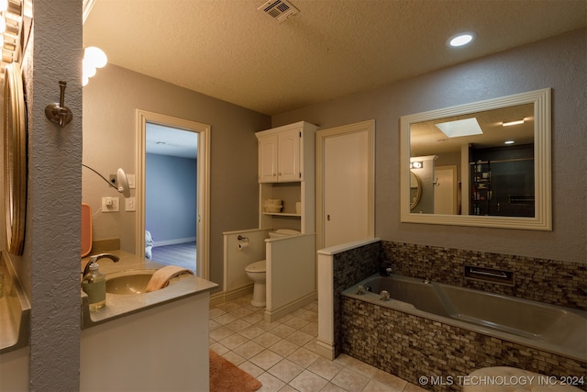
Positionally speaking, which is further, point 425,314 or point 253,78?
point 253,78

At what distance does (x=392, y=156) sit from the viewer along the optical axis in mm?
2707

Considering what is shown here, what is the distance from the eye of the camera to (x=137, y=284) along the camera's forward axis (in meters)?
1.60

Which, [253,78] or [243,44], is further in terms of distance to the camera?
[253,78]

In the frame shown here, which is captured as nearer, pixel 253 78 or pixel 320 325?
pixel 320 325

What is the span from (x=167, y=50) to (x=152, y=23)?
0.32m

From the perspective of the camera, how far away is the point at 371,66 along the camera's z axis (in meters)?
2.39

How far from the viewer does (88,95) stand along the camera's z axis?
2.18 m

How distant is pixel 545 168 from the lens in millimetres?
1952

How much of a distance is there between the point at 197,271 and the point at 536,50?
12.0 ft

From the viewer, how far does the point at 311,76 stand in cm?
261

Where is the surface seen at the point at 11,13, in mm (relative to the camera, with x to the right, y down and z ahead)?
(-1115, -722, 1036)

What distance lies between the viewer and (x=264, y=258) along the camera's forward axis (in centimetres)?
355

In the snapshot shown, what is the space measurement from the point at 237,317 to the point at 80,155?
239 cm

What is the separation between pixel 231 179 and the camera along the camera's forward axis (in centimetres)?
328

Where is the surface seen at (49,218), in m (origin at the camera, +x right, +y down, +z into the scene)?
(-0.72, 0.07, 0.77)

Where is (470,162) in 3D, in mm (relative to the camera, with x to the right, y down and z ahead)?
(1558, -291, 2312)

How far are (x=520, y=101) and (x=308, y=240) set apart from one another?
92.4 inches

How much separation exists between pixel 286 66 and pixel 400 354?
2506mm

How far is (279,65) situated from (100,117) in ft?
5.28

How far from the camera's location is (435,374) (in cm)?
171

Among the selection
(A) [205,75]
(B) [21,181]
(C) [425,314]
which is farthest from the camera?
(A) [205,75]

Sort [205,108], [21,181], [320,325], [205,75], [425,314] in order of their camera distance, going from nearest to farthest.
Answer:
[21,181] < [425,314] < [320,325] < [205,75] < [205,108]
